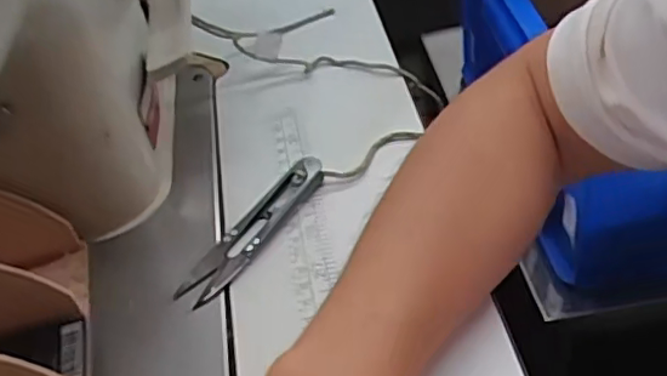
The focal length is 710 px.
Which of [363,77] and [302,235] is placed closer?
[302,235]

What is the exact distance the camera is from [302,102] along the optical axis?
0.447 metres

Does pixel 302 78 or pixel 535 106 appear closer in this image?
pixel 535 106

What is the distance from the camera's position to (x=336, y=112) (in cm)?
44.4

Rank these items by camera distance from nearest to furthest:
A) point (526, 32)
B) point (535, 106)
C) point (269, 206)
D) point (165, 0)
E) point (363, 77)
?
1. point (535, 106)
2. point (269, 206)
3. point (165, 0)
4. point (363, 77)
5. point (526, 32)

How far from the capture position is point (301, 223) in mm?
370

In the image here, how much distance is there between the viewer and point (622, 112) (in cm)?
28.9

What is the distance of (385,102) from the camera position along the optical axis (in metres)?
0.444

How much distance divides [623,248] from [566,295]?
2.48 inches

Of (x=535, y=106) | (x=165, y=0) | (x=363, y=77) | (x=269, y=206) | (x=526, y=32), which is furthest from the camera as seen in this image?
(x=526, y=32)

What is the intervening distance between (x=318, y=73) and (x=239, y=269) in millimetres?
166

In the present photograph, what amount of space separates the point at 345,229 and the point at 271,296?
55 mm

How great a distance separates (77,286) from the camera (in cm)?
35.3

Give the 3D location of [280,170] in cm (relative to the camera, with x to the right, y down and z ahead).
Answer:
(-3.0, -1.0, 40.1)

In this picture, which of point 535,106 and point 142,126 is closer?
point 535,106

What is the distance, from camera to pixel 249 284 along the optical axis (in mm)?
342

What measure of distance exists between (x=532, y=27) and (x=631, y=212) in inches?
6.62

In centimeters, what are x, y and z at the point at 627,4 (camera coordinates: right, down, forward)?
(12.3, -7.7, 29.9)

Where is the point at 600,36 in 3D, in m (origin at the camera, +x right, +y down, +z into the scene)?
(0.113, -0.064, 0.302)

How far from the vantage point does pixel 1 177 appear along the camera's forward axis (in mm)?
332

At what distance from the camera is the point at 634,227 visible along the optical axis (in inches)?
22.84

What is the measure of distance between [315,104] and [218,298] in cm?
15.6
